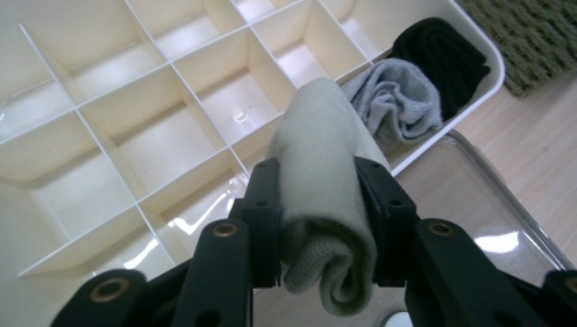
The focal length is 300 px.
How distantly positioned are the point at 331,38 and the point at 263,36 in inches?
2.02

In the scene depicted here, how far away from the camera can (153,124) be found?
21.1cm

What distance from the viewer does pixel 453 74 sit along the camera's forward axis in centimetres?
19.0

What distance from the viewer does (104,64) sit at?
21.5cm

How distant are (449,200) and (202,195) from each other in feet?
0.640

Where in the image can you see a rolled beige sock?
(327,191)

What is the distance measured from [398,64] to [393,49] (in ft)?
0.108

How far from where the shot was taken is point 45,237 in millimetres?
169

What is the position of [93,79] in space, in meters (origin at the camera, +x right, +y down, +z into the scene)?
(-0.141, -0.060, 0.211)

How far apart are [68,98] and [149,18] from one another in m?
0.085

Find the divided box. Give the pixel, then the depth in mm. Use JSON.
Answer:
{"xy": [102, 96], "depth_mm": 164}

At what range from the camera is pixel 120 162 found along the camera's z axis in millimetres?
178

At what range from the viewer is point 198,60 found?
7.52 inches

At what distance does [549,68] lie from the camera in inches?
9.87

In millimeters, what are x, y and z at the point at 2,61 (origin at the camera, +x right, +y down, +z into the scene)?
(-171, -60, 175)

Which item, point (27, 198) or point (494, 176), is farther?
point (494, 176)

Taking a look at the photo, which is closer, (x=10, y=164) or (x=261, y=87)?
(x=10, y=164)

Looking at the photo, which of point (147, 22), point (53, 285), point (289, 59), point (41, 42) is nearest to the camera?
point (53, 285)

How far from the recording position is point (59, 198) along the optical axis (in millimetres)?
188
